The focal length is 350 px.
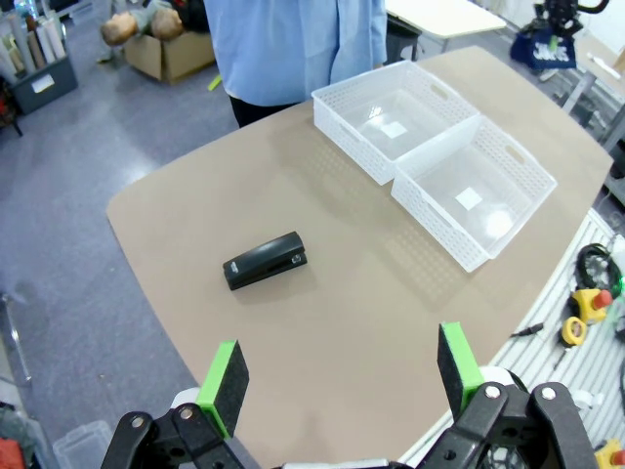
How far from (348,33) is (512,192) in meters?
0.48

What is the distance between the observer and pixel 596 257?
2.418 feet

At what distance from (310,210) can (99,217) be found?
4.851ft

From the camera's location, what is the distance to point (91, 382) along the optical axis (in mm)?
1167

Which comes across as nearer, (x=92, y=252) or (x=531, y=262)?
(x=531, y=262)

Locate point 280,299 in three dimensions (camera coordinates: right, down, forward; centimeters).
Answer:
(-4.7, 8.4, 49.6)

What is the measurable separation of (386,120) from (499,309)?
43.9cm

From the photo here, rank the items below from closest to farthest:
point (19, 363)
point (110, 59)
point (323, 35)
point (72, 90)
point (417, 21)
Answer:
point (323, 35) < point (417, 21) < point (19, 363) < point (72, 90) < point (110, 59)

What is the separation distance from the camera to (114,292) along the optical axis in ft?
4.55

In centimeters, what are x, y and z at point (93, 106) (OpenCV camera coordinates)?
(-153.4, -92.9, 200.6)

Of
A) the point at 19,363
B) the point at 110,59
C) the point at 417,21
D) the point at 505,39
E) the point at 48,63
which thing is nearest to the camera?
the point at 417,21

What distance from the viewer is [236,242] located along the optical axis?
53.5cm

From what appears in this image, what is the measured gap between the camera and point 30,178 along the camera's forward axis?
1.66 m

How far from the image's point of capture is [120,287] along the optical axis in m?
1.40

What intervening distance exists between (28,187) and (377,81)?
2.07 meters

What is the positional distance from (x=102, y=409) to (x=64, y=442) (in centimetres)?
24.4

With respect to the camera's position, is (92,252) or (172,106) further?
(172,106)

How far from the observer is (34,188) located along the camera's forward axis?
5.335 ft

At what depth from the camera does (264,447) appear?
0.39m

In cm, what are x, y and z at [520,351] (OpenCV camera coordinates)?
(42.4, 23.0, 62.1)

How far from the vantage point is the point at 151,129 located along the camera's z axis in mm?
1911

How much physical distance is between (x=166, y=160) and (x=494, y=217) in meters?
1.69

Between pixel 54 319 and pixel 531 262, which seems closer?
pixel 531 262
